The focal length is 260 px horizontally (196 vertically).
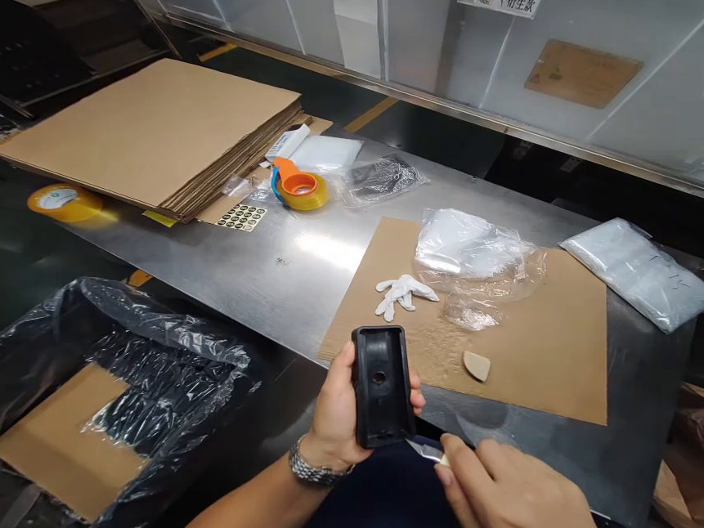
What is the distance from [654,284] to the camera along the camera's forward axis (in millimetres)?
447

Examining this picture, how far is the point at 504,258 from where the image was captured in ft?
1.704

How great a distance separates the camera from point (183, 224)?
2.255 ft

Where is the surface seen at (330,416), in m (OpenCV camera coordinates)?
(-0.015, 0.158, 0.201)

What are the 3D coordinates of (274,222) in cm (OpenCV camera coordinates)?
(-17.4, -12.9, 66.1)

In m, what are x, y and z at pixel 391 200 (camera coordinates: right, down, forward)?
(0.104, -0.210, 0.648)

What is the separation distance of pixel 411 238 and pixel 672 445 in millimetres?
1024

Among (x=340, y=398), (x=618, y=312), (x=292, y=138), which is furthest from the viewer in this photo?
(x=292, y=138)

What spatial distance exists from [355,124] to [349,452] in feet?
7.543

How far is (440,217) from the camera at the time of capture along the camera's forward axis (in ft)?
1.942

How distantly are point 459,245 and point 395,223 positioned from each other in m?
0.168

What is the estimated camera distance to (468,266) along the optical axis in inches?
20.84

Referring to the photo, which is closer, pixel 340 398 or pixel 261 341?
pixel 340 398

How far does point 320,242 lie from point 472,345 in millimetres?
437

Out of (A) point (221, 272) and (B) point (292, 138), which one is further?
(B) point (292, 138)

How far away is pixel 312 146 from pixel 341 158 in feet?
0.307

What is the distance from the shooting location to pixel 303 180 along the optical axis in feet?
2.130

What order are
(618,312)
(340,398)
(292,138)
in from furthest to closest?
1. (292,138)
2. (618,312)
3. (340,398)

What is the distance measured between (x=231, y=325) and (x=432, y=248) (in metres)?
0.632

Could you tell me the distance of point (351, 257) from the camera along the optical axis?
59.1 centimetres

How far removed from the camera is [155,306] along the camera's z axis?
0.690 meters

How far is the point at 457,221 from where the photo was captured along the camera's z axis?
0.580 meters

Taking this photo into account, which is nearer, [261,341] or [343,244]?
[343,244]
